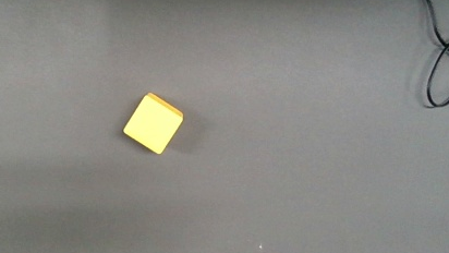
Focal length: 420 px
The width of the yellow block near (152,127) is 4.8 cm.
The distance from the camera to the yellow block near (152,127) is 47.1 cm.
